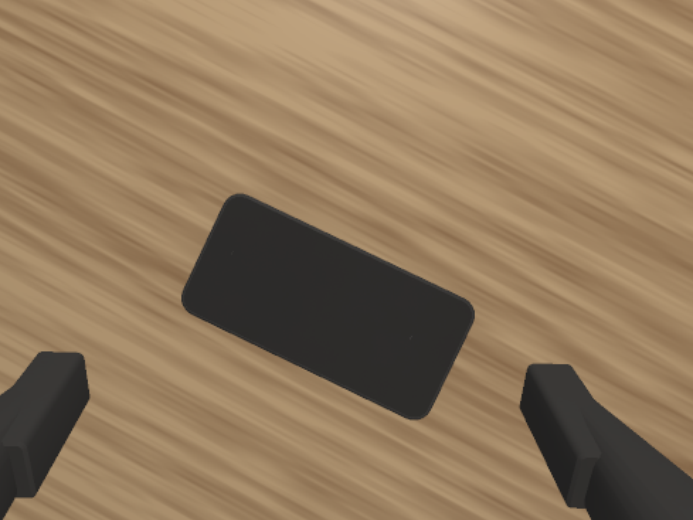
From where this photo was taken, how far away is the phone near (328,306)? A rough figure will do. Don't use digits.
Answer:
three hundred fifty-three millimetres
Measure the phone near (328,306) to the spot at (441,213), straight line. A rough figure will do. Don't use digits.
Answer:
eighty-six millimetres
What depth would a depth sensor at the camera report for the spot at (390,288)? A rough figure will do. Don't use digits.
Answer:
three hundred fifty-three millimetres
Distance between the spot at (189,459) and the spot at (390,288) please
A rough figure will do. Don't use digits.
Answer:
one hundred fifty-eight millimetres
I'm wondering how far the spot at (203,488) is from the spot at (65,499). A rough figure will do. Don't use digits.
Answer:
eighty-four millimetres
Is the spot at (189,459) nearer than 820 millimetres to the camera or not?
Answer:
yes
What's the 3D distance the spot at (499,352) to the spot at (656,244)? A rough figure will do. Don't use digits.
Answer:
one hundred nine millimetres
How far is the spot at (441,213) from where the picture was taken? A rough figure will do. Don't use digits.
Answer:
three hundred sixty-one millimetres
